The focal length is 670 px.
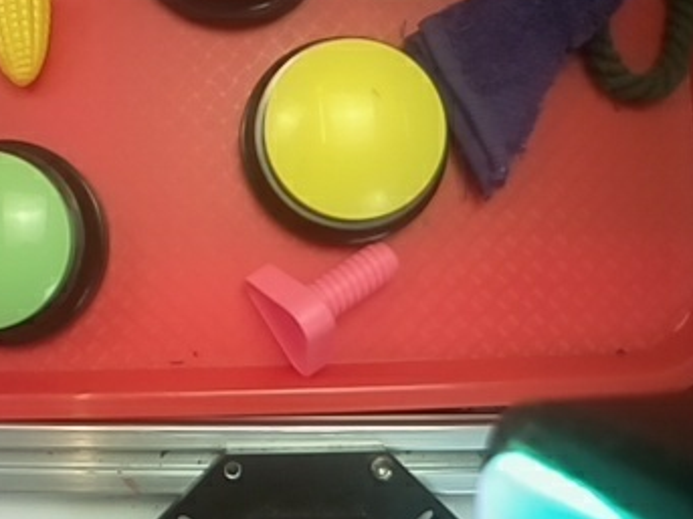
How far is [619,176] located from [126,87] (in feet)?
0.764

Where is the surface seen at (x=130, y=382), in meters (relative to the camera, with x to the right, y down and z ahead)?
(-0.093, 0.054, 0.282)

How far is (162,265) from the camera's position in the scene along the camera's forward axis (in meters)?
0.291

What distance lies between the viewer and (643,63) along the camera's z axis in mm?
336

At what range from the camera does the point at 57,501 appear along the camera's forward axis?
0.911 ft

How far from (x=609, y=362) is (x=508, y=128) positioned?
11.7 cm

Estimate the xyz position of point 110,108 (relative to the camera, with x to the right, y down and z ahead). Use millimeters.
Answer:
(-105, -69, 289)

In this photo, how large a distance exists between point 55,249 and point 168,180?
63 mm

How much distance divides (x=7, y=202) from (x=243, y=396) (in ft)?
0.415

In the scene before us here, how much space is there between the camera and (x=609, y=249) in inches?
12.89

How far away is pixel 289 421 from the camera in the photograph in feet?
0.962

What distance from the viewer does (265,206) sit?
301mm

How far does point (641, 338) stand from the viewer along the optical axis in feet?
1.080

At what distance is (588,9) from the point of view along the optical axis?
0.322m

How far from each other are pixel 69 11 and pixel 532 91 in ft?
0.699

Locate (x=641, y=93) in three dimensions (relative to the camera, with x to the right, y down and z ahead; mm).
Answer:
(139, -78, 330)

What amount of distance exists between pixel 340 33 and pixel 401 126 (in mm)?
62

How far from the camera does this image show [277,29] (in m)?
0.306
